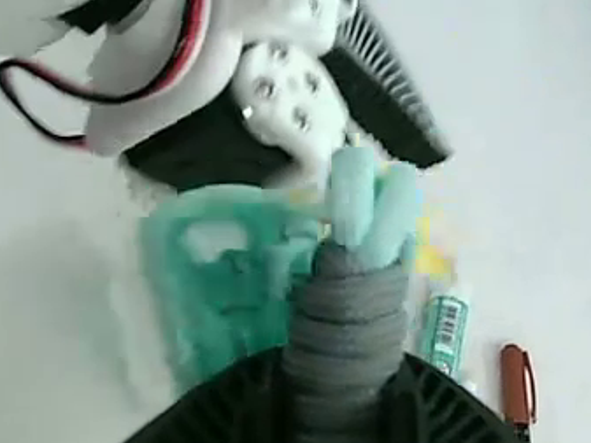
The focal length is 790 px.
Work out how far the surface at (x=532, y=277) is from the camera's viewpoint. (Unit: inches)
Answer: 14.9
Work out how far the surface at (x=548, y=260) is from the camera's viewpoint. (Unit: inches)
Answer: 15.2
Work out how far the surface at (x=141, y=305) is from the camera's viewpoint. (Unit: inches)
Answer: 12.7
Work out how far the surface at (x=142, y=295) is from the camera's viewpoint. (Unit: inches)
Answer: 12.8
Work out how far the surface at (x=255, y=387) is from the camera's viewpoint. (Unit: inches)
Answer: 4.7
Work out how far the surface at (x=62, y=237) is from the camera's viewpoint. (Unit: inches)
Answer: 12.8
